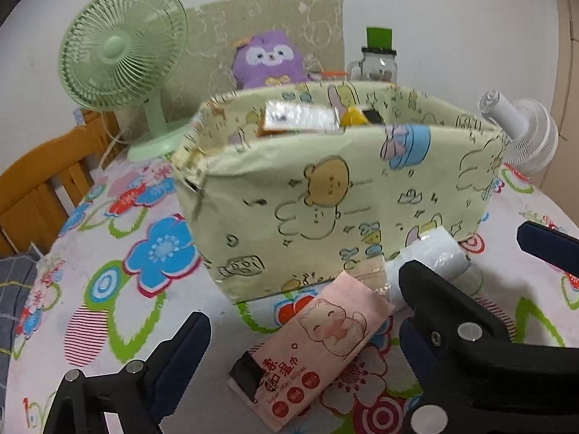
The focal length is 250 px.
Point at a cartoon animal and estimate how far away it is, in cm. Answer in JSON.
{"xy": [326, 324], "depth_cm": 12.6}
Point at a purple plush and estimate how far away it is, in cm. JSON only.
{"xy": [270, 61], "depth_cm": 36.6}
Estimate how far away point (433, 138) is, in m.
0.098
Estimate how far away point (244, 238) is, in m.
0.109
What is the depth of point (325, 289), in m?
0.142
